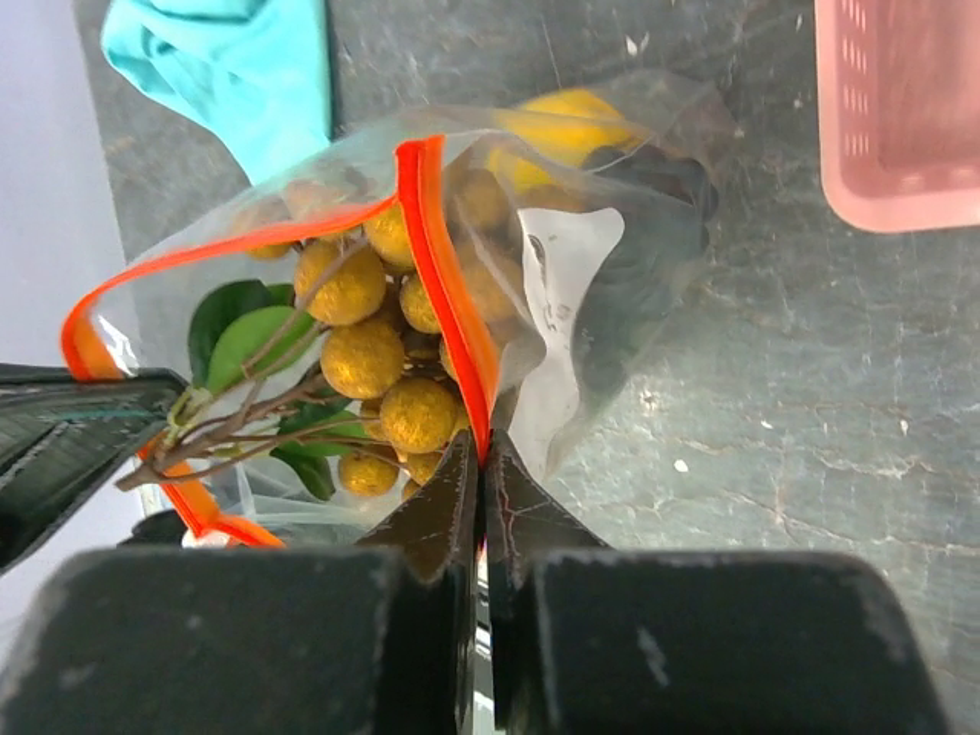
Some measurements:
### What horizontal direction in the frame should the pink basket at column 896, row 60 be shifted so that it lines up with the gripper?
Left.

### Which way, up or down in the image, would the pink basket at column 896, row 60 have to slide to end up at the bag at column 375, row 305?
Down.

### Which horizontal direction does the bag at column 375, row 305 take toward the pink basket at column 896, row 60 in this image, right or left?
Right.

